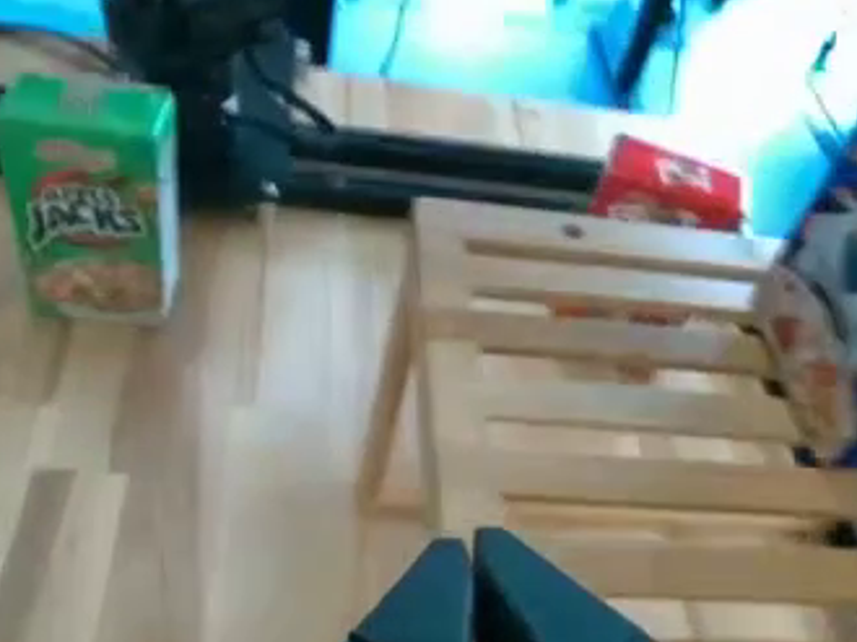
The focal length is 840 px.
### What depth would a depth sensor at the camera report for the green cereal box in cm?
37.3 centimeters.

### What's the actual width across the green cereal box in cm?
7.9 centimeters.

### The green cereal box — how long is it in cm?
12.3 centimeters.

